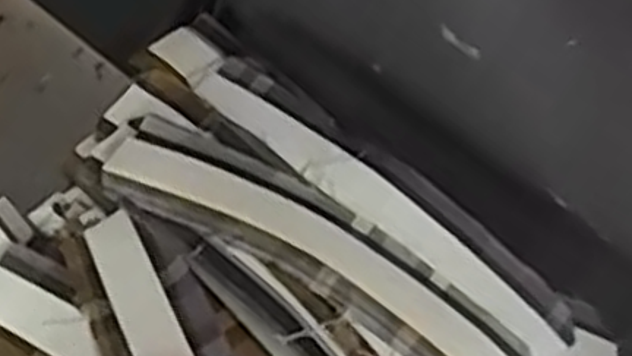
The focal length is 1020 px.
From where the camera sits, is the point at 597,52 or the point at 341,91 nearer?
the point at 597,52

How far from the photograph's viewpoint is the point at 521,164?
29.1 cm

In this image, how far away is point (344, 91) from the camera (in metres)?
0.347

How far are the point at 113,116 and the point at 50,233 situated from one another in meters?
0.045

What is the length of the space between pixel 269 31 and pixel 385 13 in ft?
0.218

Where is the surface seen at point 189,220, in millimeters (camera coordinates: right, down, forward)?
(-36, 12, 290)

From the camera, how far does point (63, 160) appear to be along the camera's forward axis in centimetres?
32.3

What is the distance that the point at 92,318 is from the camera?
0.930 feet

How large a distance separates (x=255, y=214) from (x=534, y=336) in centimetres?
9.1

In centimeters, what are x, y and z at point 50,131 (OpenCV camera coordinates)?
(-8.7, -1.5, 32.8)

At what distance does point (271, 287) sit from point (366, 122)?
0.091 metres

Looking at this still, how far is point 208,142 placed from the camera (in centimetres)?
30.8

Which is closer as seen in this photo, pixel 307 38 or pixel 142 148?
pixel 142 148

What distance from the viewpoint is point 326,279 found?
28.2cm

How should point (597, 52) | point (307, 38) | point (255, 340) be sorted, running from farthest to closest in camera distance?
1. point (307, 38)
2. point (255, 340)
3. point (597, 52)

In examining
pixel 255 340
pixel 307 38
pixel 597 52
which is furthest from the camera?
pixel 307 38

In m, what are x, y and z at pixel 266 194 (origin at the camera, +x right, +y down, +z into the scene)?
(-0.014, 0.005, 0.292)

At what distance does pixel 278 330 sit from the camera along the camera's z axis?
272 mm

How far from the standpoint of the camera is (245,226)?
0.940 feet

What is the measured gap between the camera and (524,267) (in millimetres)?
313

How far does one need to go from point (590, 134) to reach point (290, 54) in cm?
11.5

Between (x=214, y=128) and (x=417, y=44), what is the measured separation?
0.226 ft
